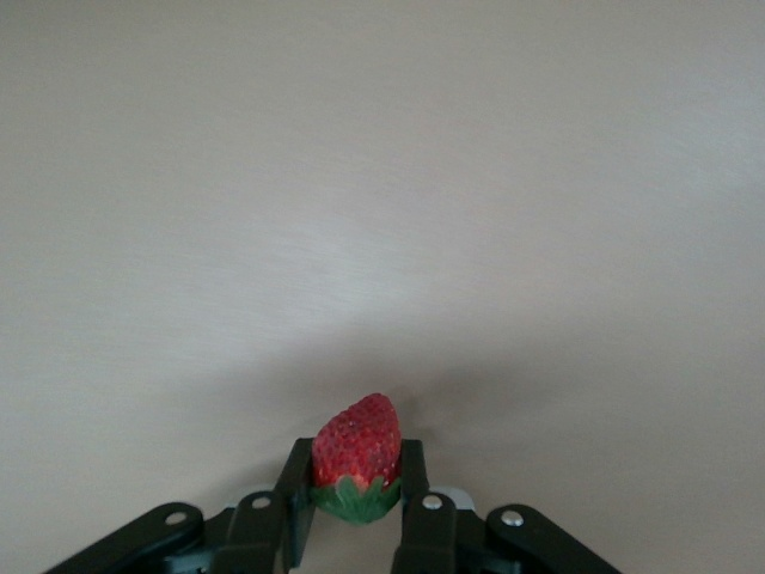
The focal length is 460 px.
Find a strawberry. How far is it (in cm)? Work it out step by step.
Location: (356, 447)
Endpoints: (356, 403), (356, 523)
Size in pixels = 523 - 403 = 120 px
Physical size ≈ 3.6 cm
Distance from the camera = focal length × physical size / size in pixels = 460 × 3.6 / 120 = 13.8 cm
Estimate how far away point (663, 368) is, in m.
0.183
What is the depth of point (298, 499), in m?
0.128
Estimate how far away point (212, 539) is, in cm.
11.0
